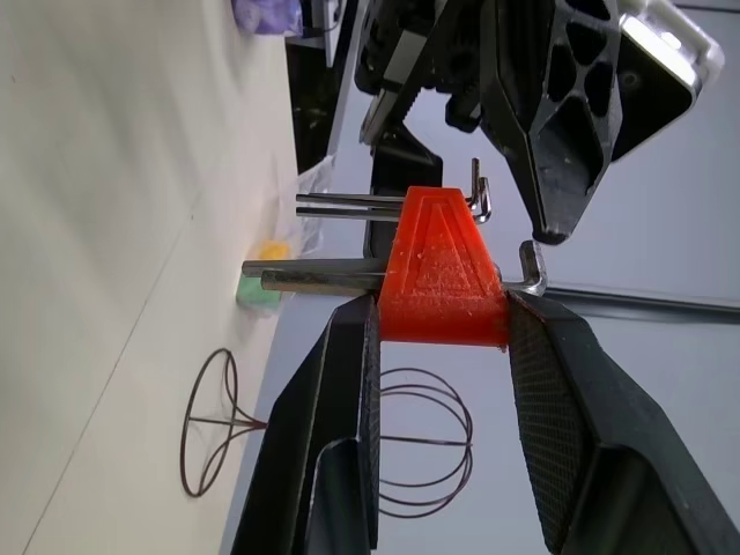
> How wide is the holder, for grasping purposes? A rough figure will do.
It's about 24 mm across.
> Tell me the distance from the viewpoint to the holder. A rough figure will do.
That's 100 mm.
